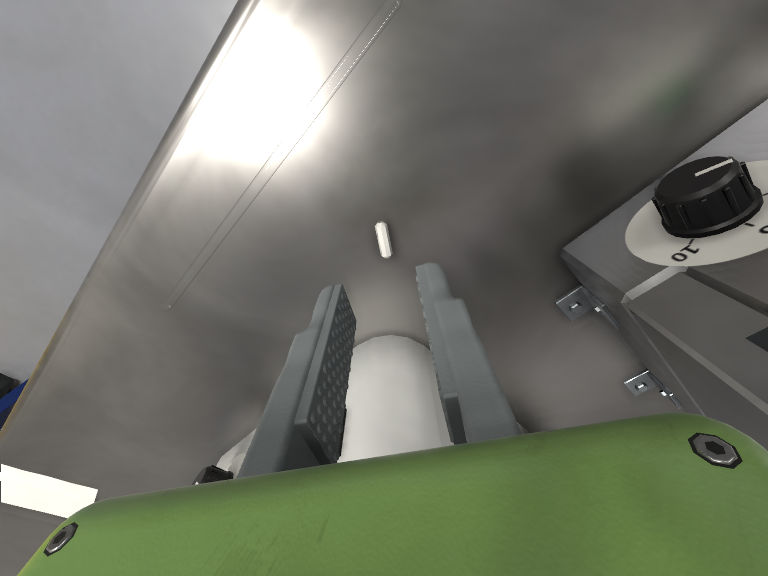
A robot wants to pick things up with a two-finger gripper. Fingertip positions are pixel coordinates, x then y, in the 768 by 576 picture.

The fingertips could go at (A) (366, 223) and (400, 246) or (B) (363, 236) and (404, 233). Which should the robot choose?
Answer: B

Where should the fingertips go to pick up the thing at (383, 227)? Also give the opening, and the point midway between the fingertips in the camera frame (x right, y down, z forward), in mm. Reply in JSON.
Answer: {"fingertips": [[362, 245], [406, 232]], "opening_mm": 31, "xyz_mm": [0, -33, 200]}

